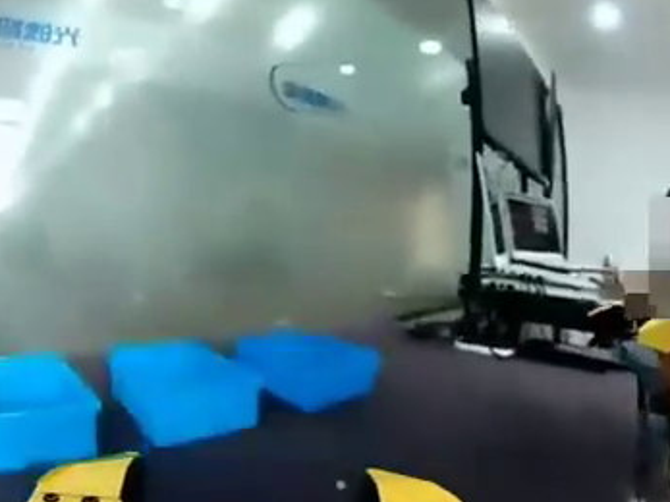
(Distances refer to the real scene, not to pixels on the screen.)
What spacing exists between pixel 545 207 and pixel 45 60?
1.682 m

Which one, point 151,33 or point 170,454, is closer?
point 170,454

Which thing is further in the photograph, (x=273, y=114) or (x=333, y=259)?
(x=333, y=259)

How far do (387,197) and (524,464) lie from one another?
88.4 cm

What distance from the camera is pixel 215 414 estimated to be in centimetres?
33.7

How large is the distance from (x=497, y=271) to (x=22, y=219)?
2.874ft

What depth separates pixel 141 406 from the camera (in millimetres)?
321

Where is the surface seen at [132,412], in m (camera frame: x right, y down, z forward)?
(-0.198, 0.160, 0.348)

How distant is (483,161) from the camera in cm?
87.9

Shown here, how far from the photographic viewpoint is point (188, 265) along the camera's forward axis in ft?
2.288

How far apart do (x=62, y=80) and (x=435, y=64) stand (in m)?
1.233

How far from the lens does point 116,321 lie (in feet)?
1.960

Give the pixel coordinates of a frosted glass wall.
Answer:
[145,130]

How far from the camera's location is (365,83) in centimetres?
105.9

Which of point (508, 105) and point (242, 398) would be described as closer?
point (242, 398)

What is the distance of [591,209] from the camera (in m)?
3.226

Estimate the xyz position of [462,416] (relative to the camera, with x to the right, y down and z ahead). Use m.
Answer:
(0.158, 0.188, 0.442)

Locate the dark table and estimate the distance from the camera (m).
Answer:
(474, 421), 0.426 m

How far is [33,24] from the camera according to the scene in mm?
453
